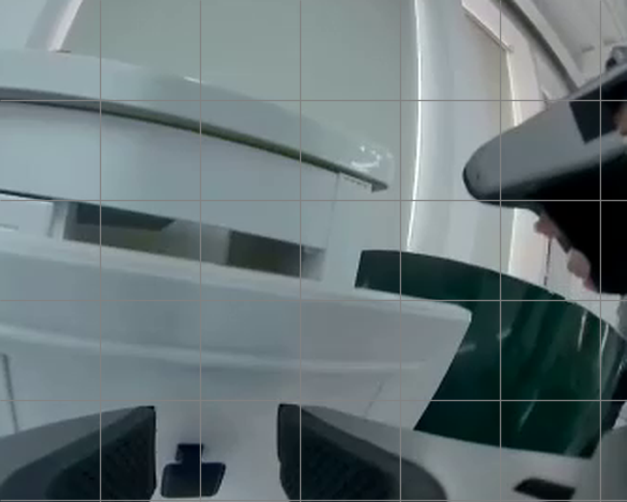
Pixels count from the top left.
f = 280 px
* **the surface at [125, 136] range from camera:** 0.222 m
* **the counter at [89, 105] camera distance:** 0.201 m
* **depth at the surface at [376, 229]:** 1.221 m
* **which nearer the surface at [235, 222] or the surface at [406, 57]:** The surface at [235, 222]
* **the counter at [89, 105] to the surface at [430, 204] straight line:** 1.307 m
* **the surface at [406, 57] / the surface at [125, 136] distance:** 1.555 m
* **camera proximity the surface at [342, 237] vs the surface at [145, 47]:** The surface at [342, 237]
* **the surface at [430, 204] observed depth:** 1.287 m
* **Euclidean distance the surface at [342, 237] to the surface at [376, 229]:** 0.906 m
